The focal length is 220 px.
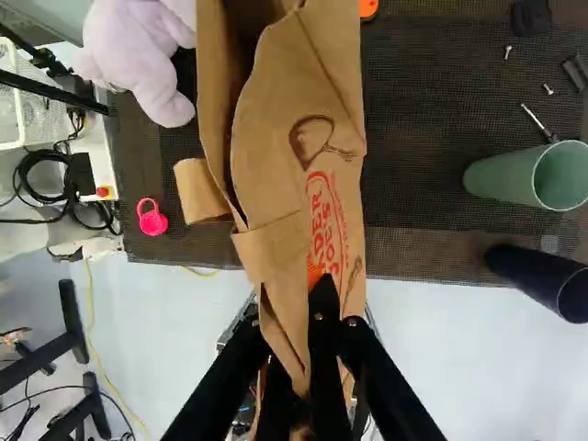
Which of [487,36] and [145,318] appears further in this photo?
[145,318]

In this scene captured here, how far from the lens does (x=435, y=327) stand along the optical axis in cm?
121.3

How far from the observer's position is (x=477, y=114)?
410 millimetres

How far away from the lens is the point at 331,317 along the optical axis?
0.432 ft

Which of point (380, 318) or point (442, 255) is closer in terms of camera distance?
point (442, 255)

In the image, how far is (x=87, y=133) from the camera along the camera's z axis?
1.986ft

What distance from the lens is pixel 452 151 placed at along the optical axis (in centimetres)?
42.7

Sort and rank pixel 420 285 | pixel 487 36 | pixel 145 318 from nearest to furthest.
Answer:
1. pixel 487 36
2. pixel 420 285
3. pixel 145 318

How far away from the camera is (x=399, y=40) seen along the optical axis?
1.310 ft

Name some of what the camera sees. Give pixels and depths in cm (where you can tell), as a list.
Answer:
- plush toy (139,55): 33.6 cm
- dark cup (542,280): 33.0 cm
- bag (308,175)

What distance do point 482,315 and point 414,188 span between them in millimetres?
1187

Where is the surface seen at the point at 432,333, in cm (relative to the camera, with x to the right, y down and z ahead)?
(72.8, 58.1, 122.2)

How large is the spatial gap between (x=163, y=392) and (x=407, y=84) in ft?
6.682

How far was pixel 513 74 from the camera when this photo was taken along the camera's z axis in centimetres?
39.1

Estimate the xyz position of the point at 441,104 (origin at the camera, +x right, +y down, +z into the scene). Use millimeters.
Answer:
(265, -241, 413)

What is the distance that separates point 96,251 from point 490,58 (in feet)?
3.713

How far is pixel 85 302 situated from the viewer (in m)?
1.336

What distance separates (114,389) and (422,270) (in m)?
2.083
